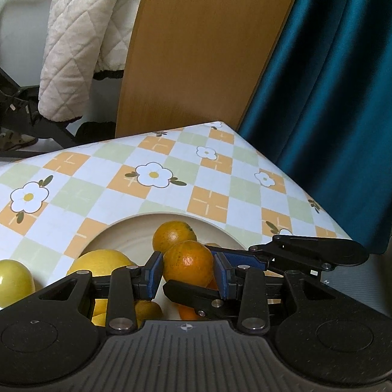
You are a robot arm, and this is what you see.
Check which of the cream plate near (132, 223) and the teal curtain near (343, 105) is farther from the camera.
The teal curtain
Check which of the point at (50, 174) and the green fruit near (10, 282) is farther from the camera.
The point at (50, 174)
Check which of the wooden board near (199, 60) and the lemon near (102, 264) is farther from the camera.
The wooden board
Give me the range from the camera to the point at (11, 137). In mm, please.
~855 mm
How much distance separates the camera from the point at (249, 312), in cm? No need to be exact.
~6 cm
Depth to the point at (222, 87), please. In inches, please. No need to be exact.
~19 in
